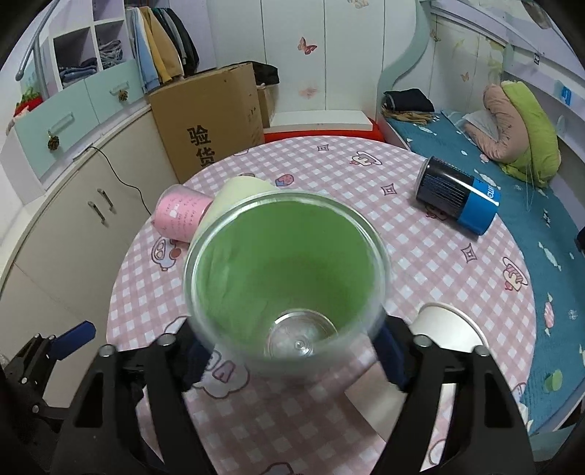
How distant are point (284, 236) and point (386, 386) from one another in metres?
0.106

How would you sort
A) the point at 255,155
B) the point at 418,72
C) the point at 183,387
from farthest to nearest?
1. the point at 418,72
2. the point at 255,155
3. the point at 183,387

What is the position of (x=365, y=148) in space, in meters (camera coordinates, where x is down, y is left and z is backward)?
(-0.166, -0.137, -0.380)

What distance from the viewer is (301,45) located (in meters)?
1.072

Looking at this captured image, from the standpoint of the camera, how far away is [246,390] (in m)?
0.150

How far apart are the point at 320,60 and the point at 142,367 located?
1654mm

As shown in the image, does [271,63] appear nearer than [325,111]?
Yes

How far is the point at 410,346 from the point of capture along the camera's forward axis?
6.9cm

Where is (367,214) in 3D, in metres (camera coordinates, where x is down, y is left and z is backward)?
(-0.029, -0.093, -0.268)

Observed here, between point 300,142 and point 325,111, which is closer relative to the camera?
point 300,142

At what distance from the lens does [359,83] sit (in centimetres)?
124.6

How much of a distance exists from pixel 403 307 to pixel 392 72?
1634mm

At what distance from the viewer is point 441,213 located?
0.842 feet

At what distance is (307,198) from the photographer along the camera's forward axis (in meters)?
0.086

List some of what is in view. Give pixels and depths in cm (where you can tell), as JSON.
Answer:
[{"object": "clear plastic cup", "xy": [286, 277]}, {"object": "white paper cup", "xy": [449, 329], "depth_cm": 10.6}]

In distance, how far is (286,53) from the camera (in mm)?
1120

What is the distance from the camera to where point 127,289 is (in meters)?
0.221

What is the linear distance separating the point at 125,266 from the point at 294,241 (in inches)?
10.80
